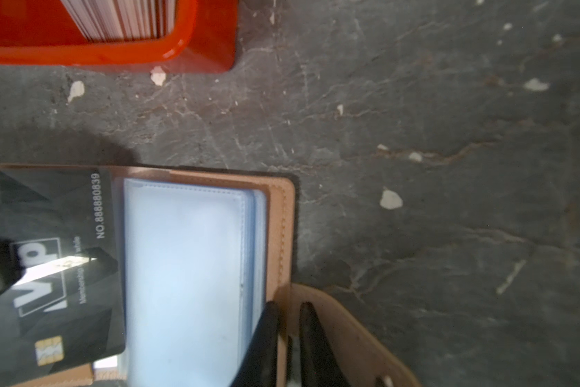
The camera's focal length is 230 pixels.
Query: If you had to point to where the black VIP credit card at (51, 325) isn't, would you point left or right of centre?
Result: right
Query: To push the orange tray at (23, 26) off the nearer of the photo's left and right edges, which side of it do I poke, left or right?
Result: right
